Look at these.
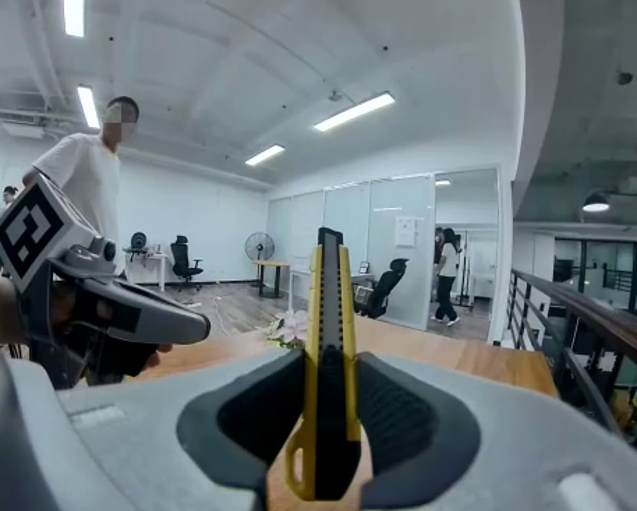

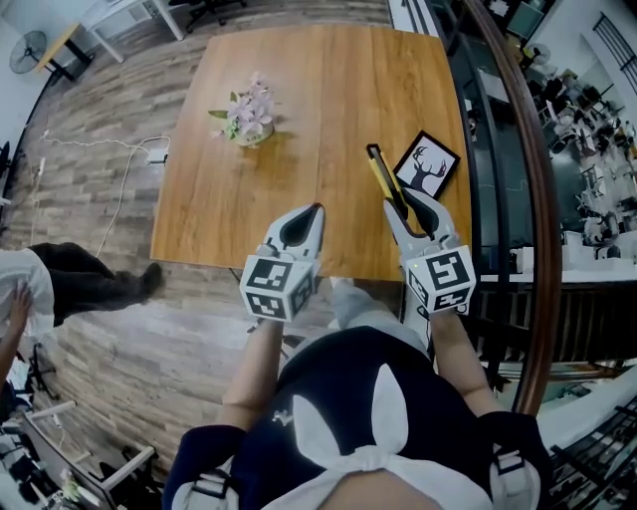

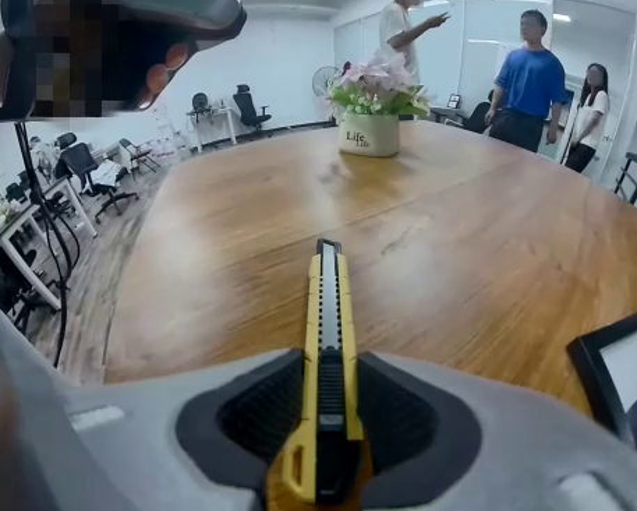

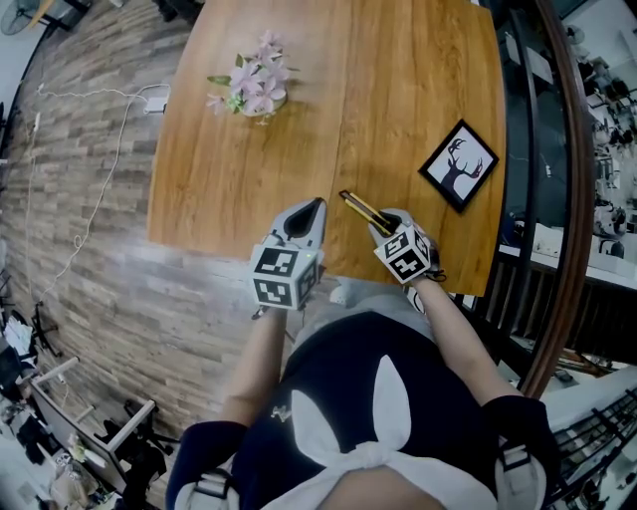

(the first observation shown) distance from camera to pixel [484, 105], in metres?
Estimated at 2.15 meters.
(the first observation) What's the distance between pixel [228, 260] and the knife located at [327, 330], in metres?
Close to 5.68 meters.
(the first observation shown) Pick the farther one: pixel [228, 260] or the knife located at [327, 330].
Pixel [228, 260] is more distant.
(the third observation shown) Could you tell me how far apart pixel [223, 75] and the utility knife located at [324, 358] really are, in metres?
That's roughly 5.46 meters.
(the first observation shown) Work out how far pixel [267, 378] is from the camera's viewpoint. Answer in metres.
Pixel [267, 378] sits about 0.08 meters away.
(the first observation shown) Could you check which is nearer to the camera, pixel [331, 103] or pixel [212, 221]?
Going with pixel [331, 103].
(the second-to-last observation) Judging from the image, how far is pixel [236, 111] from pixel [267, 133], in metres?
Best guess: 0.89 meters.
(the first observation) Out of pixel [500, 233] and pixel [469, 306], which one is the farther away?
Farther: pixel [469, 306]
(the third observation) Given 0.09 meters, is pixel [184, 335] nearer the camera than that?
No.
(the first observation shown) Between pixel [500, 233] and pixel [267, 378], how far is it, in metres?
Straight line: 3.28 meters.
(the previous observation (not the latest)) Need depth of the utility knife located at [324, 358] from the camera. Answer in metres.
0.11 meters, roughly.
